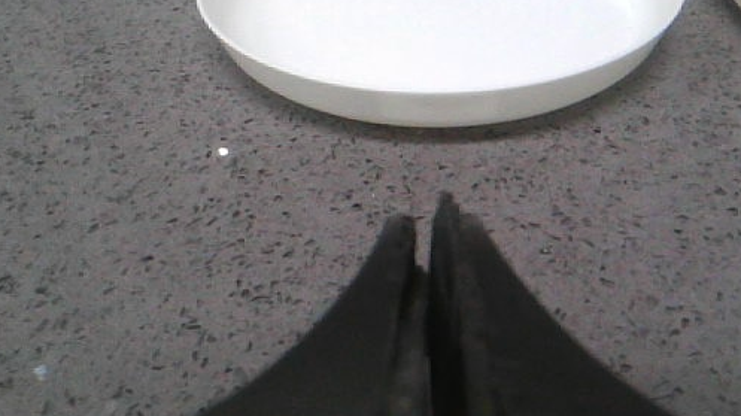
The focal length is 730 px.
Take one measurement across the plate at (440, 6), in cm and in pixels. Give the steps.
Real size ≈ 17.0 cm
Edges: (199, 6), (680, 6)
Apparent size = 680 - 199 = 481 px
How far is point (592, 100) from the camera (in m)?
0.243
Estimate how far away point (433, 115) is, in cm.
21.9
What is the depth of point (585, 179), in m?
0.209
